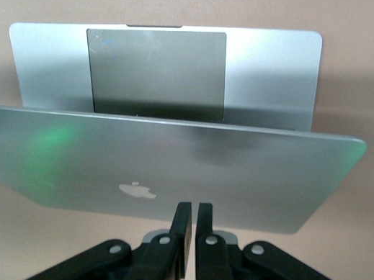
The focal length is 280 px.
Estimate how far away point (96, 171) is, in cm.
22.4
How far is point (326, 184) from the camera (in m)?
0.190
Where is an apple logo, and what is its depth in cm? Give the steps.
Location: (137, 190)
Edge pixels: (118, 187), (150, 191)
Apparent size = sqrt((150 - 118)^2 + (191 - 187)^2) = 32 px
Physical size: about 2.9 cm
Distance = focal length * physical size / apparent size = 280 * 2.9 / 32 = 25.4 cm
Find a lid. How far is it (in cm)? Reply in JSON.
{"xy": [199, 157], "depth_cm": 18.9}
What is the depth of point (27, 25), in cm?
27.7
